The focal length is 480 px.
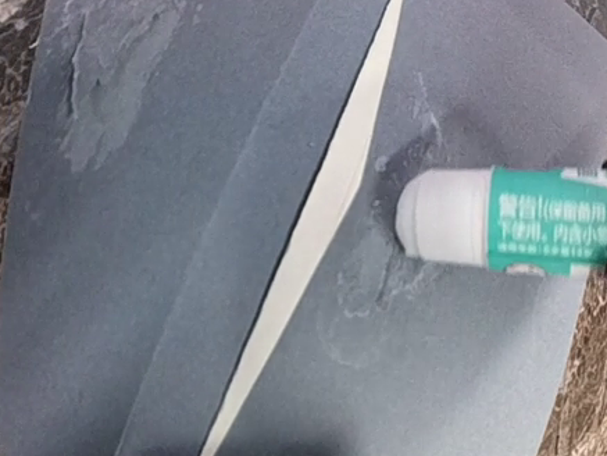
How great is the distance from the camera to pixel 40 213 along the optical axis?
9.0 cm

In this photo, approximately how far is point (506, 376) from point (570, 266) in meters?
0.05

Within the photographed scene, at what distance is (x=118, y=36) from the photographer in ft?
0.33

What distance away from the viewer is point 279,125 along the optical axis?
11.0cm

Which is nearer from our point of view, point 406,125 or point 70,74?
point 70,74

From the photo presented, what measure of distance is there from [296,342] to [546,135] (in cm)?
10.2

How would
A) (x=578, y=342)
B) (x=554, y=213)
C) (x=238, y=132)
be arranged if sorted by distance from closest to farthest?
(x=554, y=213)
(x=238, y=132)
(x=578, y=342)

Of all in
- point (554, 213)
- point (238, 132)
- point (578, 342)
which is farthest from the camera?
point (578, 342)

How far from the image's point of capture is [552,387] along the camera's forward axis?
126 mm

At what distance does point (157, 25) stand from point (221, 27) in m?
0.02

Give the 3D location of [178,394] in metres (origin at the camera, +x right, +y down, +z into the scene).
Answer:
(-0.026, 0.035, 0.094)

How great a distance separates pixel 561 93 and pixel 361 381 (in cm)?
11.7

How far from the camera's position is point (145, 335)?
0.307 feet

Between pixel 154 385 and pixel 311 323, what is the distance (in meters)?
0.04

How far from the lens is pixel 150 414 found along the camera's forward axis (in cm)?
9.2

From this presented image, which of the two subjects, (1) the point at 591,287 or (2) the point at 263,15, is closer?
(2) the point at 263,15

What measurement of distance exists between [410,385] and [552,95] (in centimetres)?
10.6

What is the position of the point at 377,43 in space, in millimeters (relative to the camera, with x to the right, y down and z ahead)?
(20, -50, 122)

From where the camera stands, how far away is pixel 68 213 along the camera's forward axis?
92mm

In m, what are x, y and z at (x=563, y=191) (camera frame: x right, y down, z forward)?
(0.052, -0.008, 0.085)

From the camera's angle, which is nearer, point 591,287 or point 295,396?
point 295,396

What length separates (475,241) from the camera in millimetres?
96

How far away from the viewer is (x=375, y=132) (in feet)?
0.39
